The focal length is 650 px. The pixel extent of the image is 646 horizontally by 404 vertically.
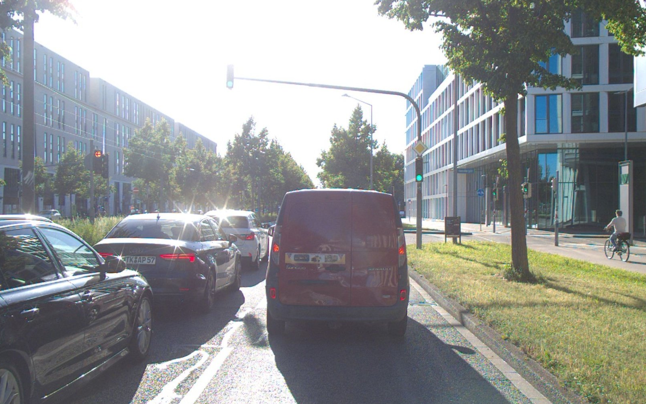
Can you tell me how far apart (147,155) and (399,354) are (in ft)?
213

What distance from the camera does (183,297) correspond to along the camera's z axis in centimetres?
895

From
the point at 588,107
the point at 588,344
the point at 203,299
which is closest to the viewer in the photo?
the point at 588,344

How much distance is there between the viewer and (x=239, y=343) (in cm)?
752

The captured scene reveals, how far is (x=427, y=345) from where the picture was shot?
751 cm

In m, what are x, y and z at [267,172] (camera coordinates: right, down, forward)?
(-5.80, -2.97, 68.52)

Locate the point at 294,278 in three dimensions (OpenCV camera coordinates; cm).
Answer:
(-33, 85, 757)

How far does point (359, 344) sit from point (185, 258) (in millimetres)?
2934

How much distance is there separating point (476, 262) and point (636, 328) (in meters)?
9.72

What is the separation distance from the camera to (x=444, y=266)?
1589 cm

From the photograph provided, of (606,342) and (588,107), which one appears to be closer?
(606,342)

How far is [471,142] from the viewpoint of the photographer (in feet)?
230

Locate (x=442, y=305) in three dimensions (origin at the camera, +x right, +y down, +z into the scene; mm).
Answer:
(2020, 1670, 10953)

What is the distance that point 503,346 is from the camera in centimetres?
720

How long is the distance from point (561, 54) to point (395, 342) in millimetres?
8330

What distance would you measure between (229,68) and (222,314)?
15.0 metres

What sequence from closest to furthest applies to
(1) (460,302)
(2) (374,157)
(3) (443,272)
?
(1) (460,302) → (3) (443,272) → (2) (374,157)

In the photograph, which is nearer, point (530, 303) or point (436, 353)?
point (436, 353)

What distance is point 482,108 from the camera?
64.7 m

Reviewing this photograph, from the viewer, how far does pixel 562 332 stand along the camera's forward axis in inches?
291

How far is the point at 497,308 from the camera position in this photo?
30.3ft

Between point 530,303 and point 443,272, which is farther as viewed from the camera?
point 443,272

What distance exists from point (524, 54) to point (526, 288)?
4.93 metres
